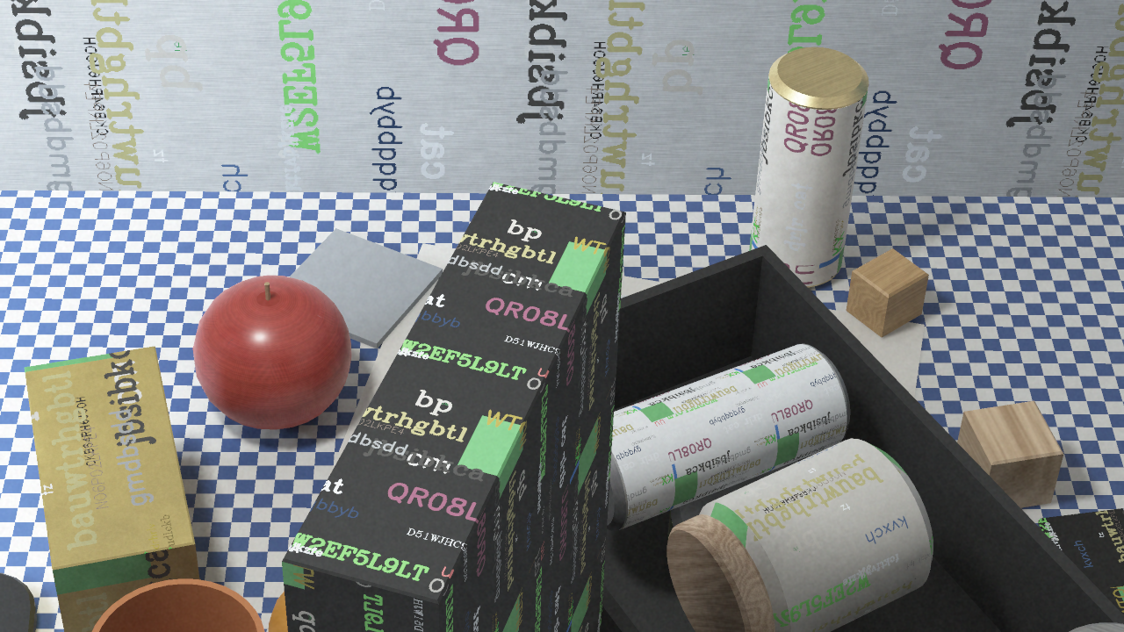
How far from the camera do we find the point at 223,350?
1.11 m

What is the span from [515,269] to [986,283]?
1.742 ft

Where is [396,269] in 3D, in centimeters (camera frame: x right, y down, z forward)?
(-9.3, -2.6, 124.4)

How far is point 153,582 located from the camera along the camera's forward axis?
1.00m

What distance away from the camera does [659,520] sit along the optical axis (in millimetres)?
1111

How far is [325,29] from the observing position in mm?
1486

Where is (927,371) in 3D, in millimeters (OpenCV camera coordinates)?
(198, 30, 1201)

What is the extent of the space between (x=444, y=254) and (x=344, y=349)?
146 mm

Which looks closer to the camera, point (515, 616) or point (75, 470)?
point (515, 616)

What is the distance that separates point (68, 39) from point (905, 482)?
74.1 centimetres

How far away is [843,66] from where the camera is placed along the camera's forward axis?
1179 millimetres

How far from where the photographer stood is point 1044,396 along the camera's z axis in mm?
1190

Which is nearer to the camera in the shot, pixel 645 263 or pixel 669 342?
pixel 669 342

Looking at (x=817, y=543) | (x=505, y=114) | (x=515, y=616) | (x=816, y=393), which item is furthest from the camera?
(x=505, y=114)

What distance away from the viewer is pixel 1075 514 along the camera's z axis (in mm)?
1126

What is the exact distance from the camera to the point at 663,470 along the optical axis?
3.374 ft

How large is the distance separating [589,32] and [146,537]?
61.3 centimetres

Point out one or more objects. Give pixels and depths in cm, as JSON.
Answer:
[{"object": "can", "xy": [809, 160], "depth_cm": 118.1}]
